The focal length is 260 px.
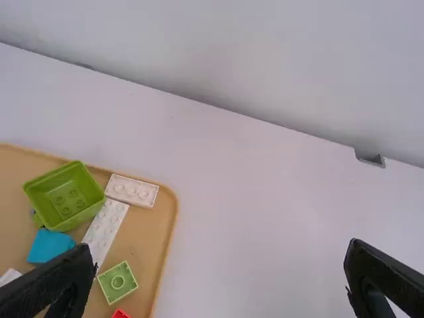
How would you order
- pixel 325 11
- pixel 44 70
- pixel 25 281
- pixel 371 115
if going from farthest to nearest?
1. pixel 371 115
2. pixel 44 70
3. pixel 325 11
4. pixel 25 281

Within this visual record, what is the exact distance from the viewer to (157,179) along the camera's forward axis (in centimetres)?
37.5

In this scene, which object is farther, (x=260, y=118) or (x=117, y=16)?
(x=260, y=118)

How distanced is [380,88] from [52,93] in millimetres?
542

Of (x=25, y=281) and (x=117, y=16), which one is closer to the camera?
(x=25, y=281)

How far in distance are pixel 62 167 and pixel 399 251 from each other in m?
0.507

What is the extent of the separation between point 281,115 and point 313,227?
0.227 m

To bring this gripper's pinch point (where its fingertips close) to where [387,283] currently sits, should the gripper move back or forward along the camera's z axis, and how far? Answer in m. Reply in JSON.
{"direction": "back", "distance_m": 0.023}

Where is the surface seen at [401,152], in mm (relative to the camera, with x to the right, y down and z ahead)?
(392, -19, 548)

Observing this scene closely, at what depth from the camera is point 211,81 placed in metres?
0.473

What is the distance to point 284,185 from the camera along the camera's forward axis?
1.403 feet

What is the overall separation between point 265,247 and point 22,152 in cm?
35.3

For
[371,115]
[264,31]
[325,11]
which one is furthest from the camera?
[371,115]

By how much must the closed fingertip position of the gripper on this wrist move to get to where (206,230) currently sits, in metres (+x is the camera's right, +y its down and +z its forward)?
(-0.015, 0.059, 0.258)

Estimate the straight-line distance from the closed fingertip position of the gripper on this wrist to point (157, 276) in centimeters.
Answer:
23.9

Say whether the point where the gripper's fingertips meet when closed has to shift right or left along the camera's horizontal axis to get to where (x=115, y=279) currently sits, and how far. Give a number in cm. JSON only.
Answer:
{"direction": "left", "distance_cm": 10.9}

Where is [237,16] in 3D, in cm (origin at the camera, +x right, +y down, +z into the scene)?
(2.9, -21.2, 37.7)

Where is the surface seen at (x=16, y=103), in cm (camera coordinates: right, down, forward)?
(-30.0, -8.6, 38.2)

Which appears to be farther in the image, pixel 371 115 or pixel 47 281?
pixel 371 115

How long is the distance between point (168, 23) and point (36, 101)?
23.6 cm

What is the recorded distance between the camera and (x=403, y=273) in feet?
0.221

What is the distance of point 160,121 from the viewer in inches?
17.07

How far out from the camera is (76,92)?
0.422 meters

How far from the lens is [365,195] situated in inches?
18.17

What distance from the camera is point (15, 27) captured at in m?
0.439

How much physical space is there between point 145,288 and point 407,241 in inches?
16.67

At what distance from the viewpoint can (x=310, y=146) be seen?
0.494 meters
